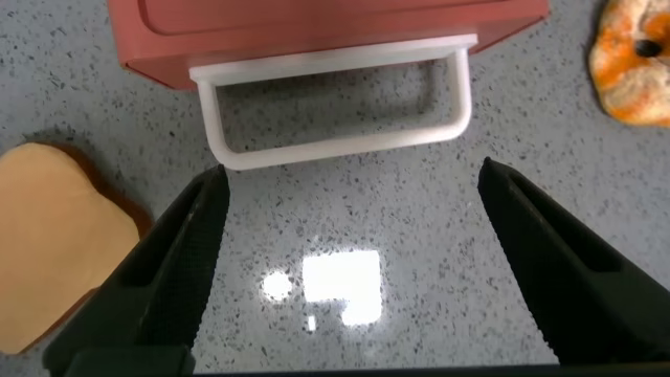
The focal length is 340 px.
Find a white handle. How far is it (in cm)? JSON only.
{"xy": [226, 73], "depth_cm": 16.7}
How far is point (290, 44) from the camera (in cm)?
15.1
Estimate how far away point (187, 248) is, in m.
0.085
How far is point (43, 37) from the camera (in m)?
0.205
